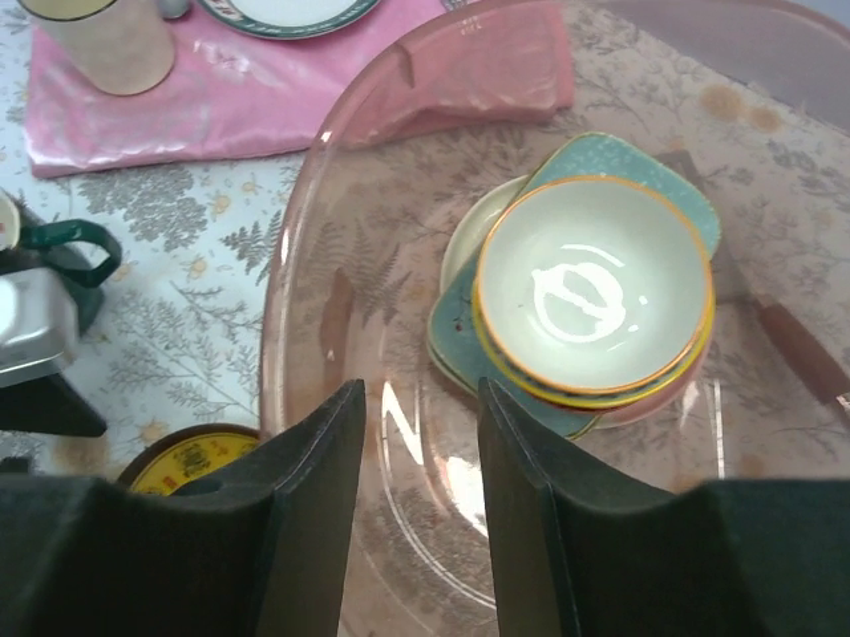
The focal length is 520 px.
Does the right half of the photo contain more or less of the green tray at <624, 166> than the left half?
=> more
If the cream bowl at <591, 285> were shoved to the left across the picture, would it head toward the middle or the edge?
=> the middle
